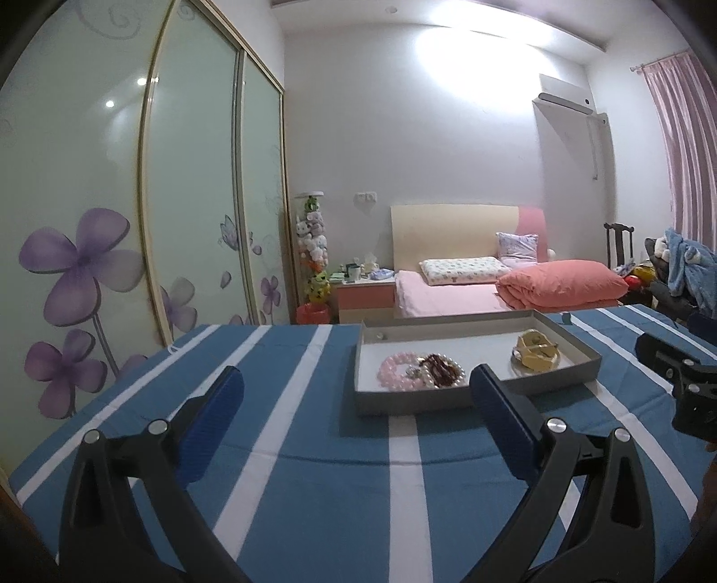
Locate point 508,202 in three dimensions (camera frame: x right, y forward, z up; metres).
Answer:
(1.369, 2.145, 0.817)

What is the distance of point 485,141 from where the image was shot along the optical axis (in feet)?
6.66

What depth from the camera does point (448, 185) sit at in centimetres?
216.3

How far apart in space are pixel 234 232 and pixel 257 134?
80.4 cm

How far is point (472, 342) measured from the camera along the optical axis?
41.7cm

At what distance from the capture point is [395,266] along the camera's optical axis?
2288mm

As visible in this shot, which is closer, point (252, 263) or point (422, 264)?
point (252, 263)

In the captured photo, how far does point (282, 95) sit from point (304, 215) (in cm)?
123.5

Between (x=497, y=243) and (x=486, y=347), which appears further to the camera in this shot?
(x=497, y=243)

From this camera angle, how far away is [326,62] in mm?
1930

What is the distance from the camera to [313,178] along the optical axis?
222.7cm

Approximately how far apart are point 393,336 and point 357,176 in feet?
6.72

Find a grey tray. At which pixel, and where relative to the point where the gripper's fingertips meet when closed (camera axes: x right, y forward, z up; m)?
(448, 397), offset (0.094, 0.128, -0.073)

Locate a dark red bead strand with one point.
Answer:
(437,364)

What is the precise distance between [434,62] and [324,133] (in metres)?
1.33

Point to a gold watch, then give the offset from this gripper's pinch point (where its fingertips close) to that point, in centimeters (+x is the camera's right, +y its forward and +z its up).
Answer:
(536,354), offset (23.0, 16.5, -4.5)

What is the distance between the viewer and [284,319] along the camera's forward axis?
7.023 feet

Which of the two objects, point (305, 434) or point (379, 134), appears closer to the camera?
point (305, 434)

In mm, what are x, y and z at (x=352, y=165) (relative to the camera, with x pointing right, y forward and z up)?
(-43, 2180, 1088)

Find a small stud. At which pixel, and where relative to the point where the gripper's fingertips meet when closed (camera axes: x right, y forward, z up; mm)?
[382,335], offset (41, 325, -37)

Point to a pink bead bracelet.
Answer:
[391,370]

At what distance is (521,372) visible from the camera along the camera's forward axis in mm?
311
